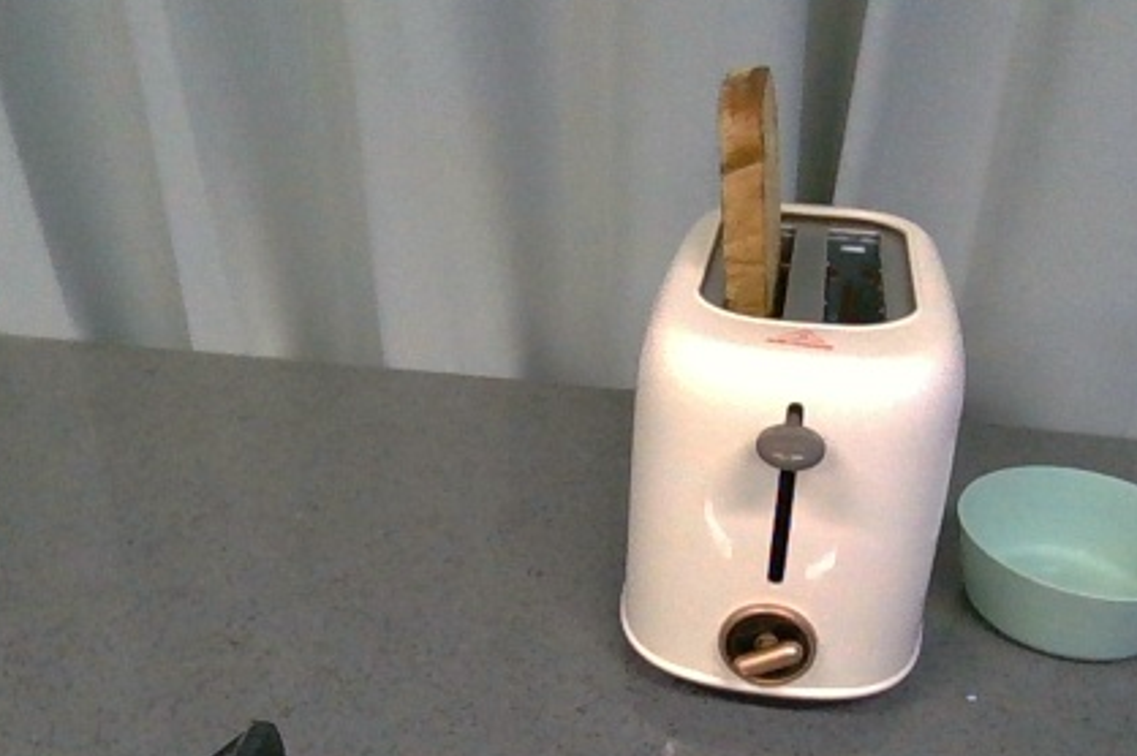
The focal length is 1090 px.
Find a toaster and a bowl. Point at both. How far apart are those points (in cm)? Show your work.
Toaster: at (795, 431), depth: about 37.3 cm
Bowl: at (1086, 567), depth: about 57.2 cm
Offset across the image: about 19.4 cm
Depth offset = 57.2 - 37.3 = 19.9 cm
Straight-line distance = sqrt(offset across the image^2 + depth offset^2) = sqrt(19.4^2 + 19.9^2) = 27.8 cm
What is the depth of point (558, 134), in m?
0.682
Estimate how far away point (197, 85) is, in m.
0.670
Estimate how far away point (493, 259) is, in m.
0.716
